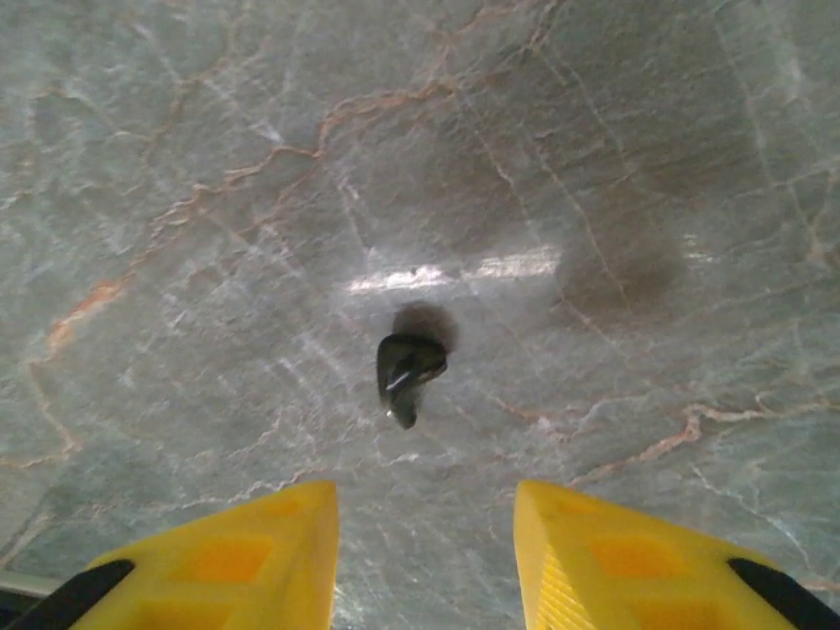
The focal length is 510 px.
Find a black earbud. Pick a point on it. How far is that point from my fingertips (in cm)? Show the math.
Where the fingertips would meet: pixel (427, 503), depth ≈ 9.3 cm
Black earbud: pixel (410, 372), depth ≈ 11.6 cm
Forward = object depth - fingertip depth = 11.6 - 9.3 = 2.3 cm
Right of the fingertips ≈ -0.4 cm
Down from the fingertips ≈ -2.1 cm
Total distance = sqrt(forward^2 + right^2 + down^2) = sqrt(2.3^2 + (-0.4)^2 + (-2.1)^2) = 3.1 cm
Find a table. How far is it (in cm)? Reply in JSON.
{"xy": [159, 197], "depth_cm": 12.1}
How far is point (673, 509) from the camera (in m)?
0.132
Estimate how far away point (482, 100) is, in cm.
8.9
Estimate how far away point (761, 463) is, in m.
0.116
